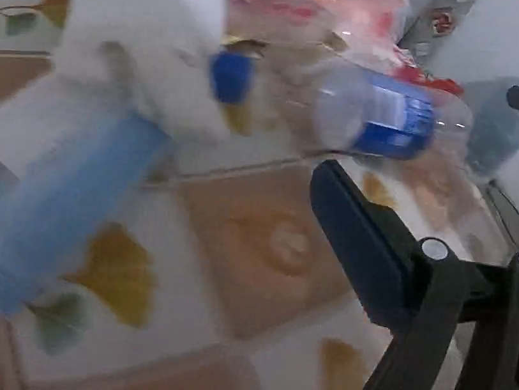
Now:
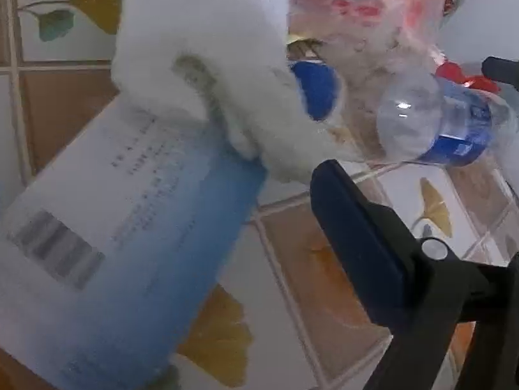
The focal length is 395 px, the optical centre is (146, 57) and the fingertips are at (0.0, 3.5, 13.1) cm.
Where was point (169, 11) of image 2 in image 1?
[106, 10]
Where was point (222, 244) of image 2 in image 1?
[121, 192]
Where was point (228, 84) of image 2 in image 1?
[139, 61]
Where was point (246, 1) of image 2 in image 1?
[173, 2]
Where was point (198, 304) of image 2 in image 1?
[98, 240]
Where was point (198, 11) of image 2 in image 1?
[130, 10]
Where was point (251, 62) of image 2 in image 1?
[163, 48]
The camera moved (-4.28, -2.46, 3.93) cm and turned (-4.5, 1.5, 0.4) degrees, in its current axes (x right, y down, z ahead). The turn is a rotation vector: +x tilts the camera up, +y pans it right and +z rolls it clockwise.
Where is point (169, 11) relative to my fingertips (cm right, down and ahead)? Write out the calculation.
Same point in image 1: (106, 10)
Lens distortion: small
Without the rotation = (106, 10) rotated by (4.5, -1.5, -0.4) degrees = (95, -22)
Parallax in x = 95 − 169 = -74 px
Pixels from centre = 95 − 146 = -51 px
Depth = (focal length × move right − pixels from centre × move ahead) / parallax = (395 × (-4.28) − (-51) × 3.93) / (-74) = (-1690.6 − (-200.43)) / (-74) = -1490.17 / (-74) = 20.1 cm
Right of the camera = (x − centre x) × depth / focal length = (169 − 146) × 20.1 / 395 = 1.2 cm
Down from the camera = (y − centre y) × depth / focal length = (11 − 57) × 20.1 / 395 = -2.3 cm
From the fingertips = (right, down, depth) − fingertips = (1.2, -2.3, 20.1) − (0.0, 3.5, 13.1) = (1.2, -5.8, 7.0) cm
Between the fingers? no
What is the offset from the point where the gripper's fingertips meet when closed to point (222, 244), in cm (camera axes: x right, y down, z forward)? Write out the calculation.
Same point in image 1: (121, 192)
Lens distortion: too large to triangulate
Estimated depth ≈ 12.9 cm
Right of the camera ≈ 2.7 cm
Down from the camera ≈ 6.7 cm
From the fingertips = (right, down, depth) − fingertips = (2.7, 6.7, 12.9) − (0.0, 3.5, 13.1) = (2.7, 3.2, -0.2) cm
Between the fingers? no
